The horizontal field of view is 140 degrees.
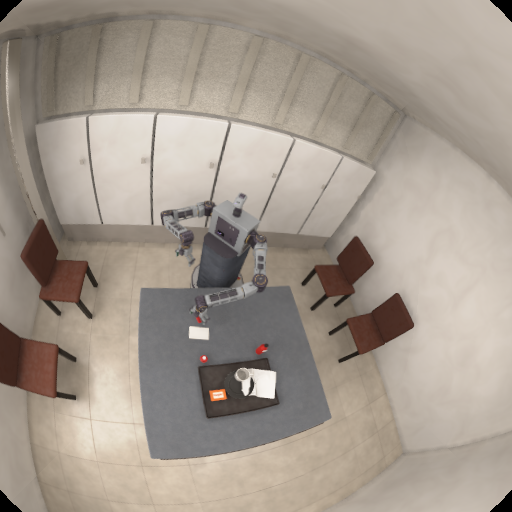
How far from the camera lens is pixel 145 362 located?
110.3 cm

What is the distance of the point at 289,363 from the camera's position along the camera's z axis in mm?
1410

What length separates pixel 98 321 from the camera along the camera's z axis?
1.717 metres

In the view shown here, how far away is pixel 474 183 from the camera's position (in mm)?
1221

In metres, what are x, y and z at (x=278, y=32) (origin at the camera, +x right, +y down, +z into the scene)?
(0.187, -1.853, 1.008)

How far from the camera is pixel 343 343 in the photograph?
2.500 meters

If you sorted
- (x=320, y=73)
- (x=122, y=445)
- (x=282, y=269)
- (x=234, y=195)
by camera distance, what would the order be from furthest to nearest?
(x=282, y=269) → (x=234, y=195) → (x=320, y=73) → (x=122, y=445)

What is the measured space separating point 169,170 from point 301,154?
4.567 feet

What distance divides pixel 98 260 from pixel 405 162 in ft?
13.716

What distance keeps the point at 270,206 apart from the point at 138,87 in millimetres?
2011

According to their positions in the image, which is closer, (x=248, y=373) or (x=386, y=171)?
(x=248, y=373)

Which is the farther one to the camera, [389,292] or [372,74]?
[389,292]

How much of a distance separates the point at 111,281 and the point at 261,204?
2.057 metres

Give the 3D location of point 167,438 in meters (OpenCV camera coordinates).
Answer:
(-0.529, 1.091, 0.830)

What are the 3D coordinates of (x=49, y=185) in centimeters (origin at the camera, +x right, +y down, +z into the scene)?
(-231.2, -78.9, 142.1)

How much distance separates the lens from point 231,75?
1.369 m

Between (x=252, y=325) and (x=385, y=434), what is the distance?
2568 millimetres

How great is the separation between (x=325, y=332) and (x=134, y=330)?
2313mm

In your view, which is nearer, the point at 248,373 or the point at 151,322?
the point at 248,373

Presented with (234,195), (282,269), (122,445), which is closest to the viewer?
(122,445)

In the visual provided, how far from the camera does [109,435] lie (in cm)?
105.0

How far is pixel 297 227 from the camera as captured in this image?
2.976 meters

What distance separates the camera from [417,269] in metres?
1.999
